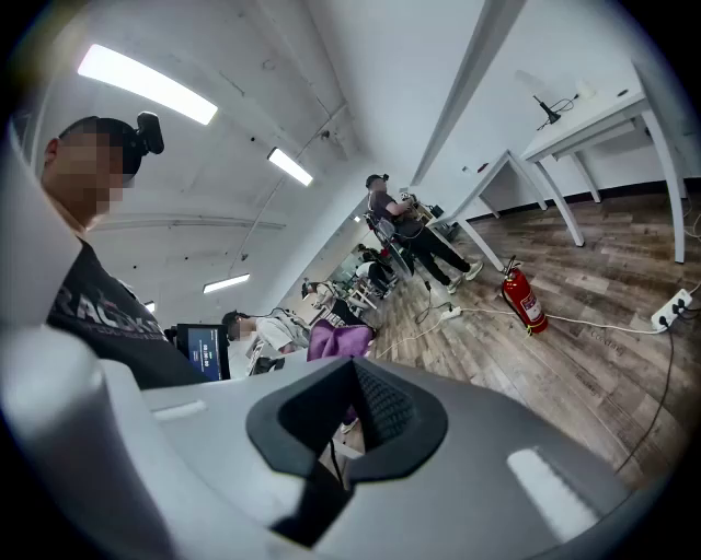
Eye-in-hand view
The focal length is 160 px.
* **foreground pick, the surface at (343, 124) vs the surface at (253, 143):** surface at (253, 143)
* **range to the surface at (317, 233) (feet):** 13.8
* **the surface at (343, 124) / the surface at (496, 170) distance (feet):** 8.9
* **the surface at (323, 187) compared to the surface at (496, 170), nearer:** surface at (496, 170)
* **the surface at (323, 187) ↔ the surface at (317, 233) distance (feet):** 3.9
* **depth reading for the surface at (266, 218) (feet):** 11.4
